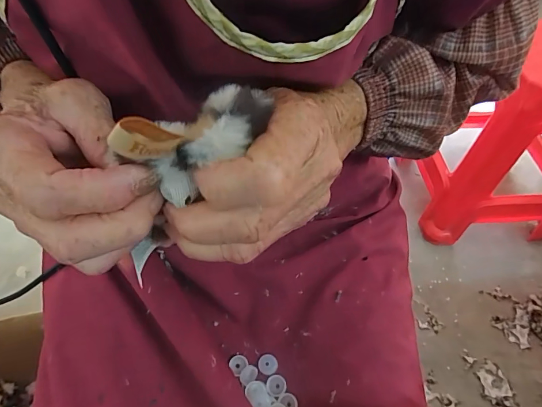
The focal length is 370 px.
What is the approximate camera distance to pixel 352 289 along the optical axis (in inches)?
12.78

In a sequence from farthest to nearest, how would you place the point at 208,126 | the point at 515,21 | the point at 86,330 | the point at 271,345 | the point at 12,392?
the point at 12,392
the point at 271,345
the point at 86,330
the point at 515,21
the point at 208,126

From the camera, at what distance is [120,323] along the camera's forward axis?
11.70 inches

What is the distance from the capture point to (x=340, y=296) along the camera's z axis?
1.055 ft

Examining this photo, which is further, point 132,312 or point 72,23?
point 132,312

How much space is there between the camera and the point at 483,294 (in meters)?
0.992

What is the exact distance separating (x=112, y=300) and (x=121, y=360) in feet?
0.157

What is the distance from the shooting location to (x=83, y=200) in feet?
0.477

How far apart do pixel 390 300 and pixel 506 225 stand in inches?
39.69

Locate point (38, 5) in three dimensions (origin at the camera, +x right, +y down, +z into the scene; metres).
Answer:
(-0.117, -0.099, 0.188)

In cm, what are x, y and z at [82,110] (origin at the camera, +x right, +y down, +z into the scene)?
(-9.0, -4.4, 17.8)

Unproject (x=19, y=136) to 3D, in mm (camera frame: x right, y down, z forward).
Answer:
(-103, -28, 153)

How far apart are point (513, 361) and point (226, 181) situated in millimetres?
1049

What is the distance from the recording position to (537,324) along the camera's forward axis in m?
0.949

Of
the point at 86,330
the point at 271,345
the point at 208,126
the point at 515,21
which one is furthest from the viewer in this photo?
the point at 271,345

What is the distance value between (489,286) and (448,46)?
36.92 inches

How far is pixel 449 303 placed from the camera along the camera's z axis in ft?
3.251

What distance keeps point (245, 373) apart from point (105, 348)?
11.7cm

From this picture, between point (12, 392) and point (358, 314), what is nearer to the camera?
point (358, 314)

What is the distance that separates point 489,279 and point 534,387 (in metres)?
0.271

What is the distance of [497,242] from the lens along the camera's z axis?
1.092 meters

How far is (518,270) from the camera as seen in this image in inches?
41.29

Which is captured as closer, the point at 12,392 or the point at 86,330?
the point at 86,330
